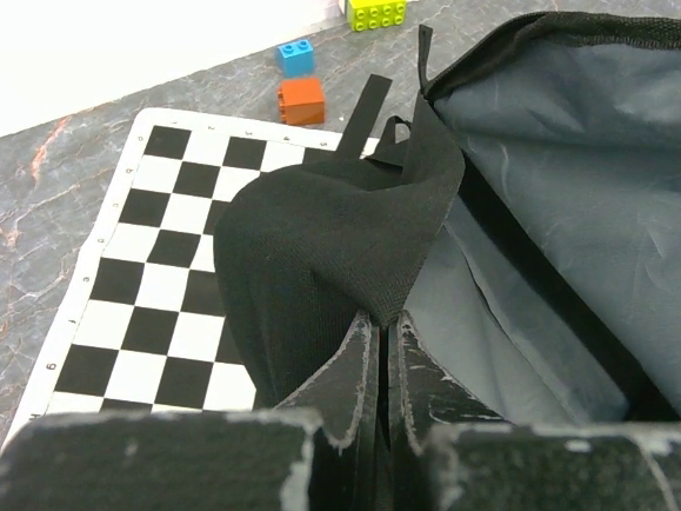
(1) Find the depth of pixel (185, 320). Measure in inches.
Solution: The depth is 16.7 inches.
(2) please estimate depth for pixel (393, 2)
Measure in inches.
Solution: It's roughly 22.3 inches from the lens.
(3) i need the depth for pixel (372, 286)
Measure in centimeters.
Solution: Close to 14.1 centimeters.
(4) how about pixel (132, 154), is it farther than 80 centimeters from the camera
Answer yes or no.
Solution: No.
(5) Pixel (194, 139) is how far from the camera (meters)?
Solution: Pixel (194, 139) sits about 0.507 meters away.
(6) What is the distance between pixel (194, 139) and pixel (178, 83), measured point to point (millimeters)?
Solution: Around 79 millimeters, point to point.
